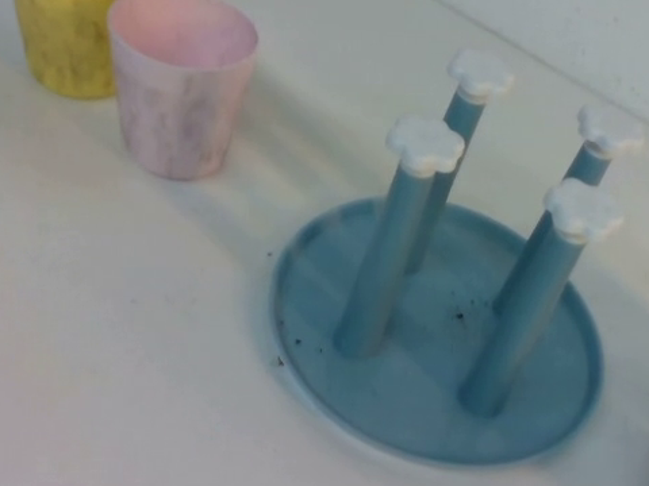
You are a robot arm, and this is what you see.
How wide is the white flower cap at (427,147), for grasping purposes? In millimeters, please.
29 mm
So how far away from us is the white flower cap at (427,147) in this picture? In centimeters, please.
32.6 cm
